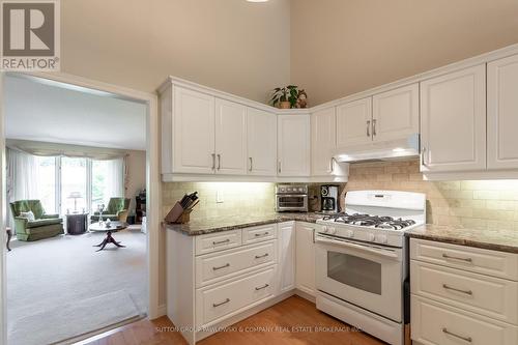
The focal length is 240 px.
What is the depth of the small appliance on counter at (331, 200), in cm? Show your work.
Opposite edges: (329, 184), (329, 212)
Real size ≈ 34.7 cm
Size in pixels = 212 − 184 = 28 px
Depth = focal length × real size / size in pixels = 240 × 34.7 / 28 = 297.4 cm
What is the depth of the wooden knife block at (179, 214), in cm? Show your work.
Opposite edges: (164, 217), (189, 217)
Real size ≈ 24.4 cm
Size in pixels = 189 − 164 = 25 px
Depth = focal length × real size / size in pixels = 240 × 24.4 / 25 = 234.2 cm
